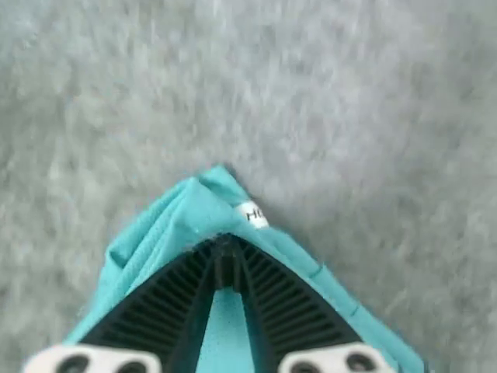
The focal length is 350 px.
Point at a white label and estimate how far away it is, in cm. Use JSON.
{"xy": [252, 214], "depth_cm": 11.7}
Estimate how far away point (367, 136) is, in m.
0.123
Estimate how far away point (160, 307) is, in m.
0.092
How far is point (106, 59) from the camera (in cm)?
11.0
